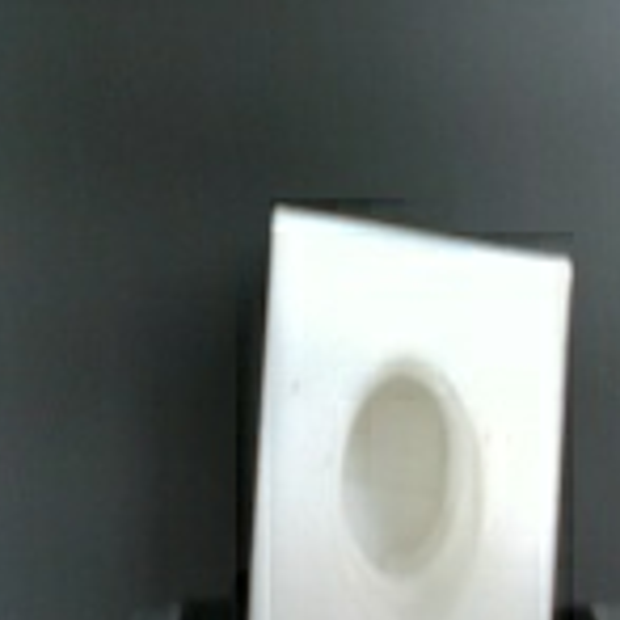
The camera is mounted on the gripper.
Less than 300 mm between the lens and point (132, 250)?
yes
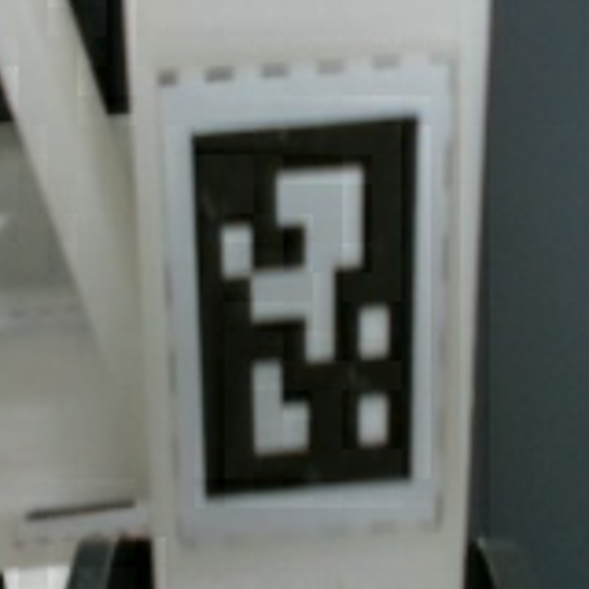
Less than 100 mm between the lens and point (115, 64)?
no
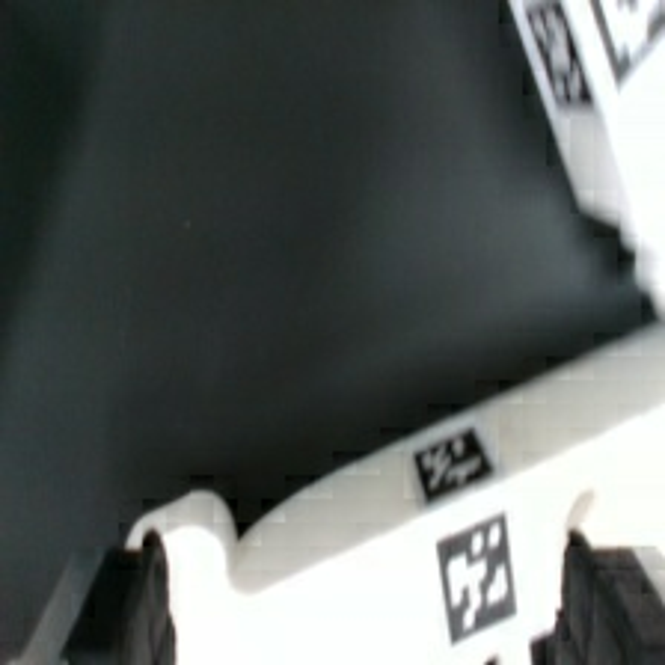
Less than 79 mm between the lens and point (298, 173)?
no
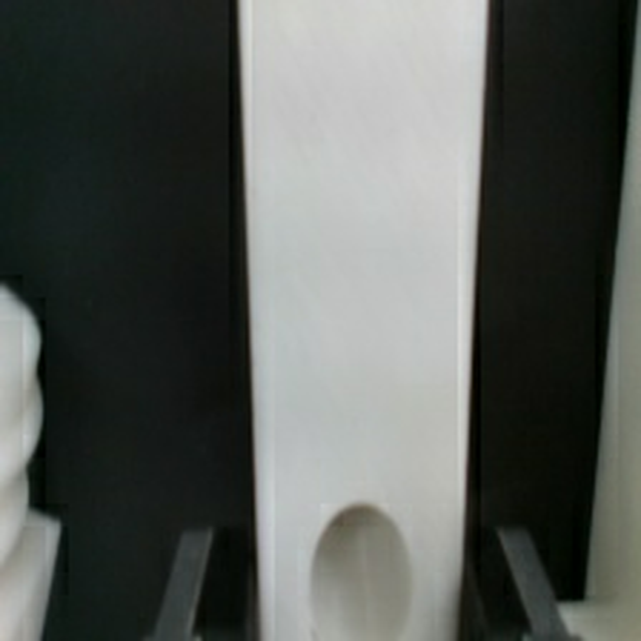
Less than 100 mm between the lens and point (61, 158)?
yes
